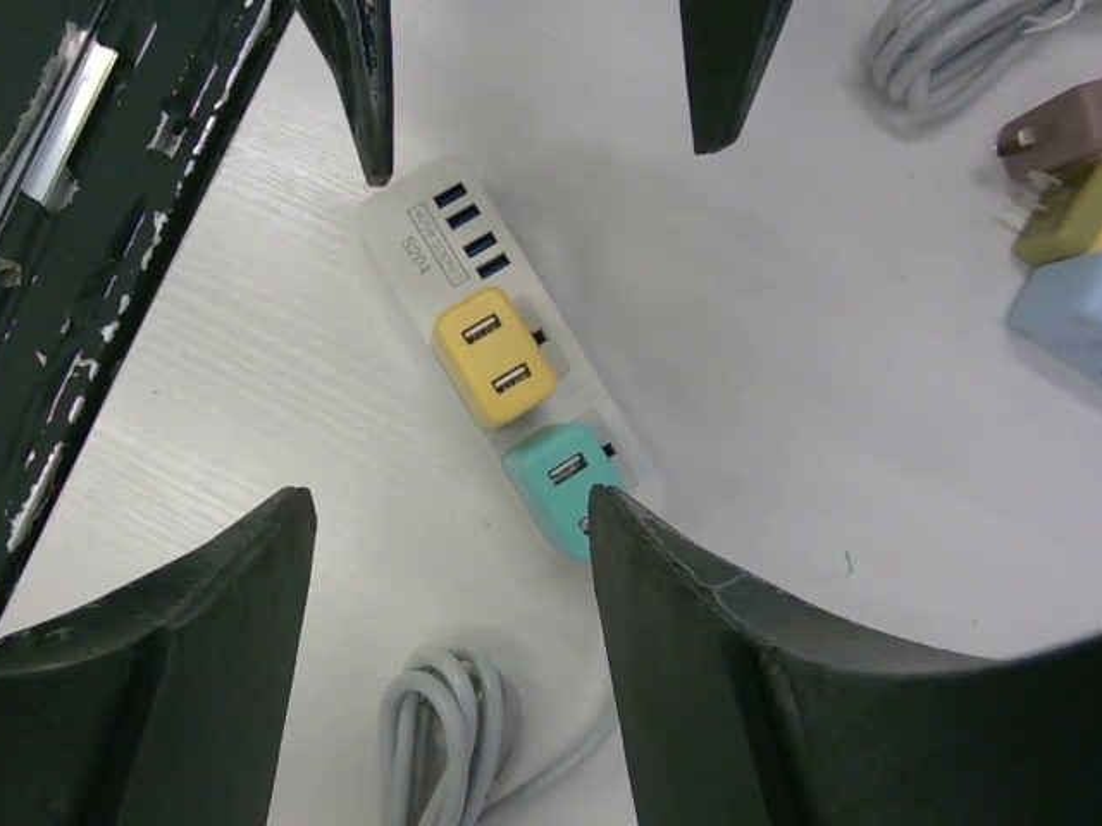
**Trimming the image from the top edge downward, which of the teal plug at (558, 463) or the white power strip at (431, 274) stays visible longer?**
the teal plug

**For a loop over y counting down from height-1 in top-left-origin pixel coordinates, which is reached first, the white power strip at (431, 274) or the teal plug at (558, 463)?**
the teal plug

